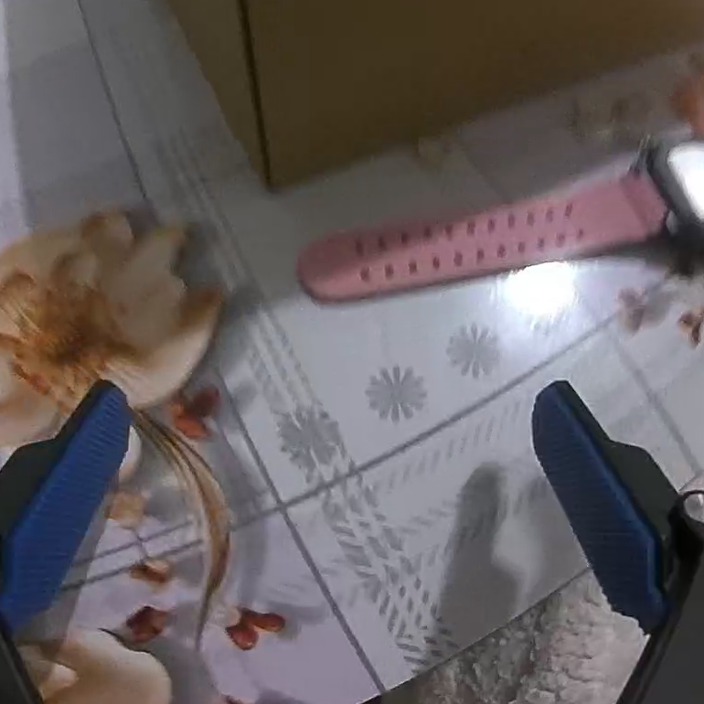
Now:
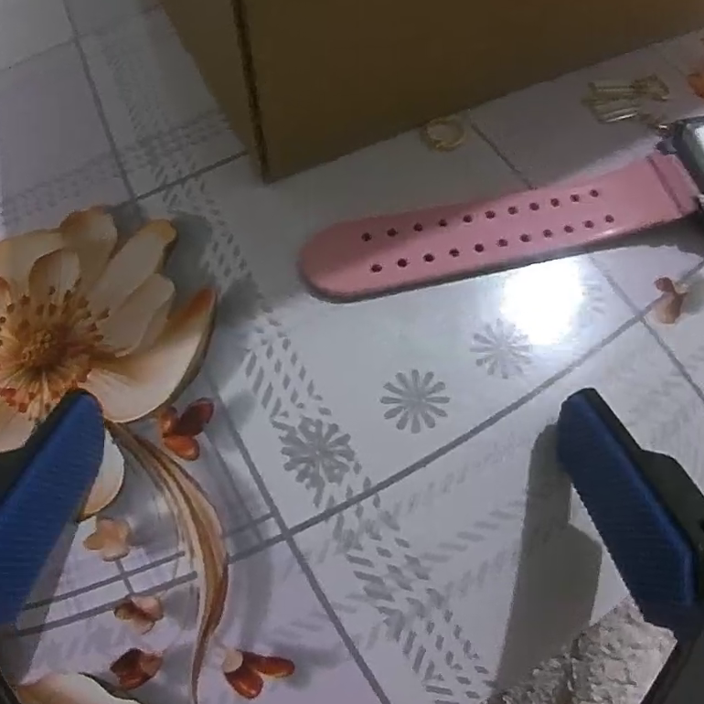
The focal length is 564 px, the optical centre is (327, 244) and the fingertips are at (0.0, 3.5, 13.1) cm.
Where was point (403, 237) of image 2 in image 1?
[391, 247]
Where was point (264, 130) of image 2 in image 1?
[268, 142]
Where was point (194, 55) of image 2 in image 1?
[203, 68]
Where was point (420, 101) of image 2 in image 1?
[410, 118]
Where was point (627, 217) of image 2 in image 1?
[597, 233]
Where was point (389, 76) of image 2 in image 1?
[383, 99]
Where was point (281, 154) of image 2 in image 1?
[282, 166]
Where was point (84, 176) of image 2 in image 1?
[101, 177]
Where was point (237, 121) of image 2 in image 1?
[243, 133]
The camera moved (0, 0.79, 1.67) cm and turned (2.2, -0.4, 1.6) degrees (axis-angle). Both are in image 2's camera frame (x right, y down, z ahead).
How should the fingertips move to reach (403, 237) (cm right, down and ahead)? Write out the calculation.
Match in image 1: (391, 247)
Lens distortion: small
Corrected for the turn = (391, 247) rotated by (-2.2, 0.4, -1.6) degrees = (395, 267)
Disparity in y = 267 - 237 = 30 px
Pixels from centre = 267 - 244 = 23 px
Depth = (focal length * move down - pixels from centre * move ahead) / disparity = (564 * 0.79 - 23 * 1.67) / 30 = (445.56 - 38.41) / 30 = 407.15 / 30 = 13.6 cm
Right of the camera = (x - centre x) * depth / focal length = (403 - 327) * 13.6 / 564 = 1.8 cm
Down from the camera = (y - centre y) * depth / focal length = (237 - 244) * 13.6 / 564 = -0.2 cm
From the fingertips = (right, down, depth) - fingertips = (1.8, -0.2, 13.6) - (0.0, 3.5, 13.1) = (1.8, -3.7, 0.5) cm
Between the fingers? no
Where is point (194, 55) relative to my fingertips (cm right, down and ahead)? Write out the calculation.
Match in image 1: (203, 68)
Lens distortion: small
Corrected for the turn = (203, 68) rotated by (-2.2, 0.4, -1.6) degrees = (204, 95)
Disparity in y = 95 - 55 = 40 px
Pixels from centre = 95 - 244 = -149 px
Depth = (focal length * move down - pixels from centre * move ahead) / disparity = (564 * 0.79 - (-149) * 1.67) / 40 = (445.56 - (-248.83)) / 40 = 694.39 / 40 = 17.4 cm
Right of the camera ≈ -4.4 cm
Down from the camera ≈ -6.2 cm
From the fingertips = (right, down, depth) - fingertips = (-4.4, -6.2, 17.4) - (0.0, 3.5, 13.1) = (-4.4, -9.7, 4.3) cm
Between the fingers? no
